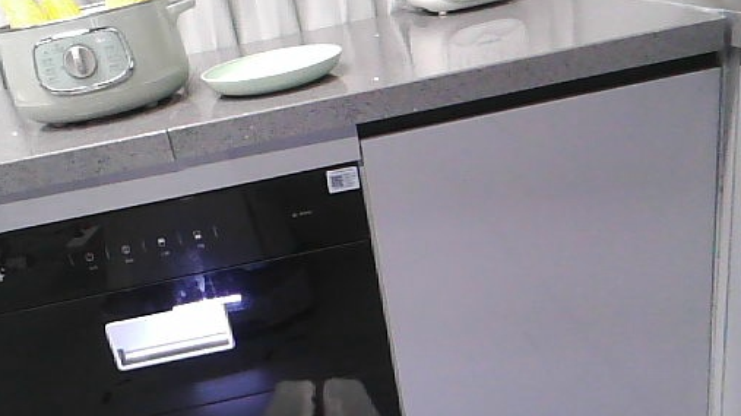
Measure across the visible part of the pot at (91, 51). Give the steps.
True size: about 12.8 cm
Edges: (82, 14), (107, 115)
Size in pixels = sqrt((107 - 82)^2 + (115 - 14)^2) = 104 px
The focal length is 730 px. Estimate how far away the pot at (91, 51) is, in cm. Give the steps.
Depth = focal length * true size / size in pixels = 730 * 12.8 / 104 = 89.8 cm
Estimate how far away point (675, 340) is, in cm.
108.0
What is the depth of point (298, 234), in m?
0.967
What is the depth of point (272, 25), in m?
1.471
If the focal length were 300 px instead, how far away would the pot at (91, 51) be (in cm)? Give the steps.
Depth = focal length * true size / size in pixels = 300 * 12.8 / 104 = 36.9 cm
